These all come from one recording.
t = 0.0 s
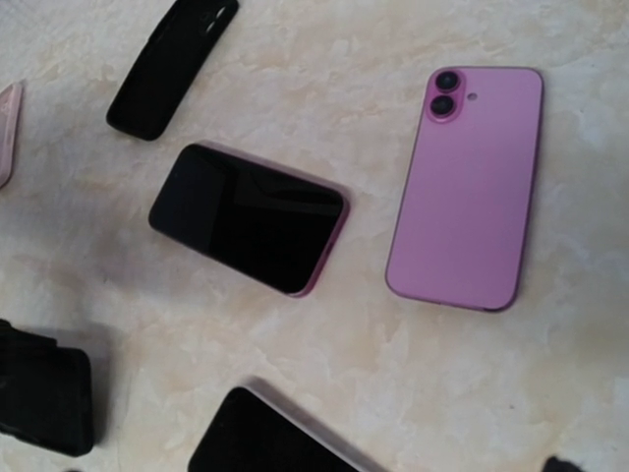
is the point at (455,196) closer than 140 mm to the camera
No.
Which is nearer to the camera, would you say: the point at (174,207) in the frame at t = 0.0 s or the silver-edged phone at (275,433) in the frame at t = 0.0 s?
The silver-edged phone at (275,433) in the frame at t = 0.0 s.
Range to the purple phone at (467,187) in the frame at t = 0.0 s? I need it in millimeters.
269 mm.
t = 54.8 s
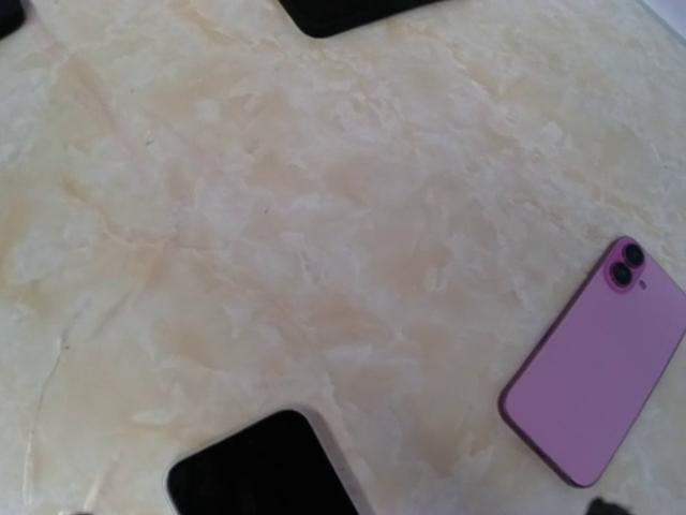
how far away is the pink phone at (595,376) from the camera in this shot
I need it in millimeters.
279 mm.
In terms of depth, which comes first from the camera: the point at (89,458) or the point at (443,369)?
The point at (89,458).
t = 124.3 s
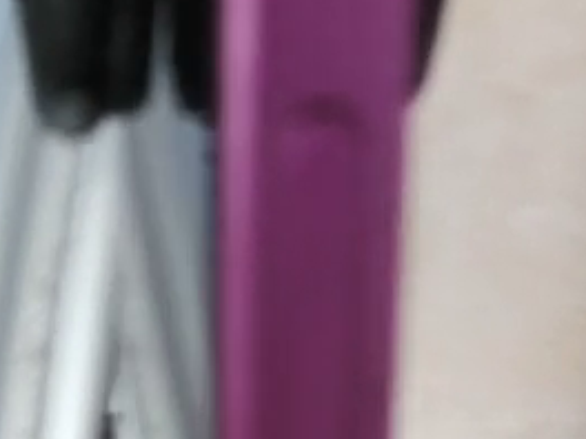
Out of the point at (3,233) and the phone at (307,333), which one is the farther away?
The point at (3,233).
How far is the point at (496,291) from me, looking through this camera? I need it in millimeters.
239 mm.
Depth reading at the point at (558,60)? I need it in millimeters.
259 mm.
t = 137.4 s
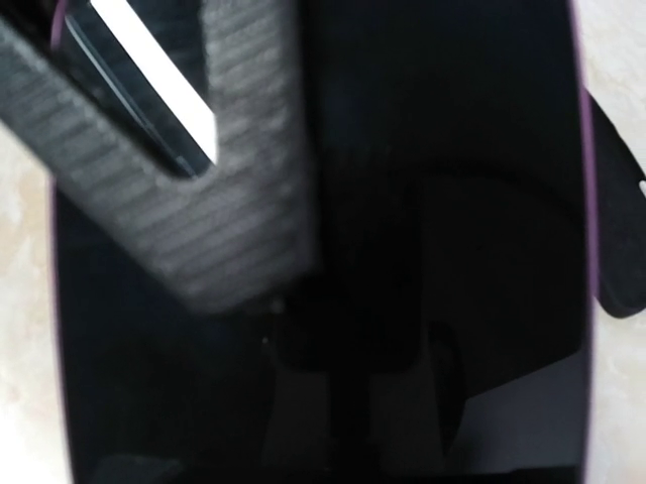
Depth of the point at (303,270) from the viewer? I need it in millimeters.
55 mm.
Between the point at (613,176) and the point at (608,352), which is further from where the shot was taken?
The point at (613,176).
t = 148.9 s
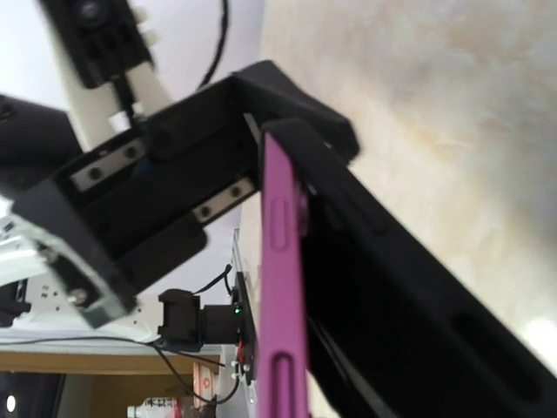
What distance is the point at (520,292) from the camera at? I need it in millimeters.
143 mm.
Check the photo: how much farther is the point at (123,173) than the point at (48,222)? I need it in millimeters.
58 mm.
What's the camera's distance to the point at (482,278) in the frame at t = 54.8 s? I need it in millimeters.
293 mm.
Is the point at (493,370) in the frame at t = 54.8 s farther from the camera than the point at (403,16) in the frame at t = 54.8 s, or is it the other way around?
The point at (403,16) in the frame at t = 54.8 s.
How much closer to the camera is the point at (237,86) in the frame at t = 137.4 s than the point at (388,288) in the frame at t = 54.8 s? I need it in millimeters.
229 mm.
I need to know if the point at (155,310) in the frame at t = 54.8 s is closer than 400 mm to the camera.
Yes.
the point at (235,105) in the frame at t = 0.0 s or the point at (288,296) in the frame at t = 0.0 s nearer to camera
The point at (288,296) in the frame at t = 0.0 s.
